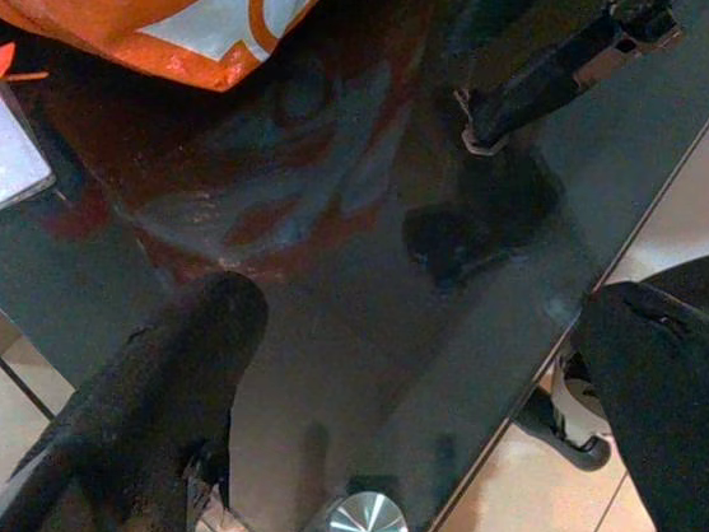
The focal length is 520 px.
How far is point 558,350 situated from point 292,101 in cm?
17.8

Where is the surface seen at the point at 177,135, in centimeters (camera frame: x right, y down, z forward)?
(-8.9, -6.6, 26.3)

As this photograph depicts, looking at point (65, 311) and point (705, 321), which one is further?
point (65, 311)

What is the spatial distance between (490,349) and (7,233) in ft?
0.743

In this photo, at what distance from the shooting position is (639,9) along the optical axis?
150 millimetres

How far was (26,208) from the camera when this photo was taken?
249 millimetres

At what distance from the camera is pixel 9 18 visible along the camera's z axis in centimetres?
23.3

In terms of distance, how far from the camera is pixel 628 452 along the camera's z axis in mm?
84

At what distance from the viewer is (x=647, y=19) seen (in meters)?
0.152

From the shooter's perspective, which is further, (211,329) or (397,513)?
(397,513)

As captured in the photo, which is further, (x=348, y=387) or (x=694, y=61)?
(x=694, y=61)

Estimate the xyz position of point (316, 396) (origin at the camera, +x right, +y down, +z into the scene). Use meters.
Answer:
(-0.016, 0.054, 0.217)

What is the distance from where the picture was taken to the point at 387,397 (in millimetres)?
216

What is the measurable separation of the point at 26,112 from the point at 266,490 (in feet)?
0.725

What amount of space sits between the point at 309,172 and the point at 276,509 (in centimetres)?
15.0

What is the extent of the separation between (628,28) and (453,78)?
124mm

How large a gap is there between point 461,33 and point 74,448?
28.6 centimetres

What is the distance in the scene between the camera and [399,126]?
0.862ft

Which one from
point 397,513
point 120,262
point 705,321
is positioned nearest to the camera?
point 705,321

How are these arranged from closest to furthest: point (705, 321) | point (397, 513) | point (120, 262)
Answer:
point (705, 321)
point (397, 513)
point (120, 262)

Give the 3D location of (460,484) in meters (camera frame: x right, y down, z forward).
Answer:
(0.042, 0.087, 0.204)

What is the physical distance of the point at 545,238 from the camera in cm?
23.8

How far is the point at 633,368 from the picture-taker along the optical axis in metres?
0.084
